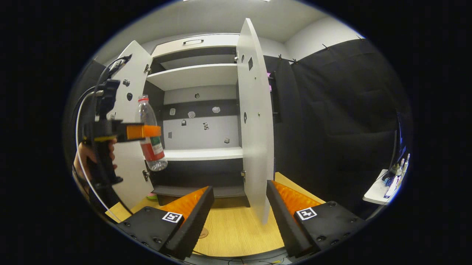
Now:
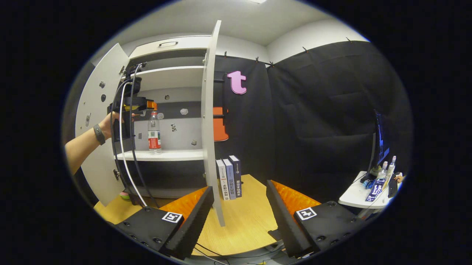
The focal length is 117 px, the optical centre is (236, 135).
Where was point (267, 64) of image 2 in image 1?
[290, 62]
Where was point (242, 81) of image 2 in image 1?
[268, 78]
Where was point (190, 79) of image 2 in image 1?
[220, 77]
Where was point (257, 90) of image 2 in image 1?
[285, 87]
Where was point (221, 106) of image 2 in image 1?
hidden
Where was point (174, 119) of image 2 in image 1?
[206, 117]
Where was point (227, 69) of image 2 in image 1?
hidden
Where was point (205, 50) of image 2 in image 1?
[234, 48]
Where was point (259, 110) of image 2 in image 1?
[288, 108]
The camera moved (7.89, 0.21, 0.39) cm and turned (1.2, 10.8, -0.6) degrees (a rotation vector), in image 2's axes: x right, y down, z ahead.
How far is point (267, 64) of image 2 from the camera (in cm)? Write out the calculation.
Match in image 1: (290, 62)
Lens distortion: too large to triangulate
Depth by eye: about 114.7 cm
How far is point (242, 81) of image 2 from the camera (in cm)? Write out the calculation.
Match in image 1: (268, 78)
Lens distortion: too large to triangulate
Depth by eye: about 98.6 cm
